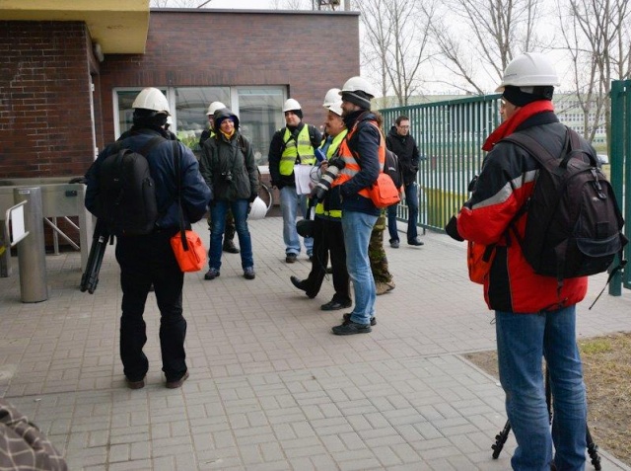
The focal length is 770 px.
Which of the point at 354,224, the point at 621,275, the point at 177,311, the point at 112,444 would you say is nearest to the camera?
the point at 112,444

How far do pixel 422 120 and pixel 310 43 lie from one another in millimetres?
3870

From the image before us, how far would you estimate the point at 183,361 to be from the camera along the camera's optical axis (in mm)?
5297

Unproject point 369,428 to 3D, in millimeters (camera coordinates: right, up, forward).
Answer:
(313, -1121, 4508)

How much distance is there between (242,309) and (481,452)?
3759 millimetres

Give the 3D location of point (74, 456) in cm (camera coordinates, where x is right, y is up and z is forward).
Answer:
(-131, -120, 419)

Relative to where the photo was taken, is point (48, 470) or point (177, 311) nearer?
point (48, 470)

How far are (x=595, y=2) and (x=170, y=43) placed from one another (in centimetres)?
924

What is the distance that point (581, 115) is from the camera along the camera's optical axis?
20672mm

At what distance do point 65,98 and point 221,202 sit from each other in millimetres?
3628

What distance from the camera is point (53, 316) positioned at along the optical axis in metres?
7.36

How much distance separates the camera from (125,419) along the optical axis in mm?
4727

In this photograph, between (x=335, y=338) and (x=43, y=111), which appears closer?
(x=335, y=338)

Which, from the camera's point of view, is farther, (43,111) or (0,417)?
(43,111)

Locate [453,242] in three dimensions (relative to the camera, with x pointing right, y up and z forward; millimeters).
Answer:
(2071, -104, 11641)

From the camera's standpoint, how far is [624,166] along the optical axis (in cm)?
744

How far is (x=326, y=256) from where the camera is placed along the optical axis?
7555mm

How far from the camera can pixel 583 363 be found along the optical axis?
221 inches

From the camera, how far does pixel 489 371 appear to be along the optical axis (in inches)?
216

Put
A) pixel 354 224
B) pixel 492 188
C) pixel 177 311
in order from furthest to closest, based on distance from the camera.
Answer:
1. pixel 354 224
2. pixel 177 311
3. pixel 492 188

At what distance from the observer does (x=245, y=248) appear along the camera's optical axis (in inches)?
355

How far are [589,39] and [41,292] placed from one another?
14.1 metres

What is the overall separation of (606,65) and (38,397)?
50.9 feet
